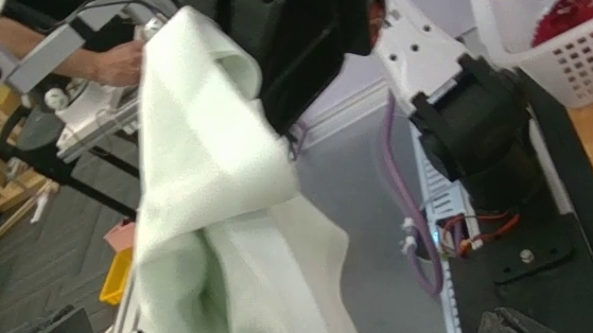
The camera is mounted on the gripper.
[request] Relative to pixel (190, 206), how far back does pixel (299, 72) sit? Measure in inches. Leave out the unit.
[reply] 3.5
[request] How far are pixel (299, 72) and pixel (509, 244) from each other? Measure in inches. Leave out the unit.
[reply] 15.4
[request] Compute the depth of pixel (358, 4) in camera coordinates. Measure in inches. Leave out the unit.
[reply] 9.7
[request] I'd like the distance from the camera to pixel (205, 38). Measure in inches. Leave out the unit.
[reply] 8.6
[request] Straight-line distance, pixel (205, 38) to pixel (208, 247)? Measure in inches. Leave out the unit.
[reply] 2.9
